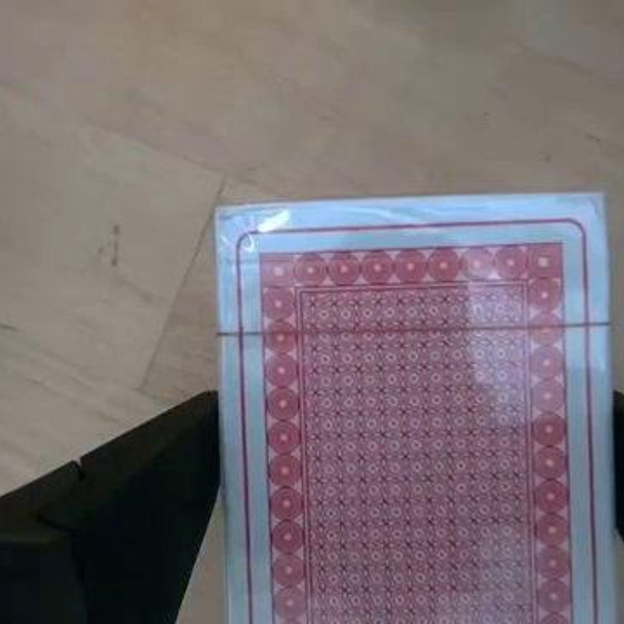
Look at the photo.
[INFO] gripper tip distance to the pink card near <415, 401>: 1.7 cm
